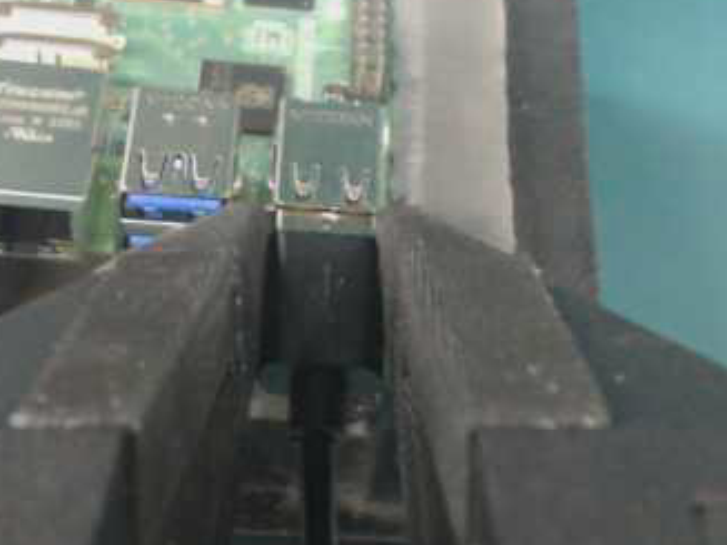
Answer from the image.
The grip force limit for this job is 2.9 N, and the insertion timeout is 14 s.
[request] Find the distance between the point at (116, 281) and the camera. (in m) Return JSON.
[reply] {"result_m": 0.120}
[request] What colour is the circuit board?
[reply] Green
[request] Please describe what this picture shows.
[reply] Two dark gripper fingers are positioned on either side of a black cable connector at a metal USB port on a green circuit board.
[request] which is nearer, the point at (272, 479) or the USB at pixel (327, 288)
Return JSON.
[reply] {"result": "USB at pixel (327, 288)"}
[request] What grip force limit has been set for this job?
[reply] The grip force limit for this job is 2.9 N.
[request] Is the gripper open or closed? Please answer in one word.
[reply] Closed
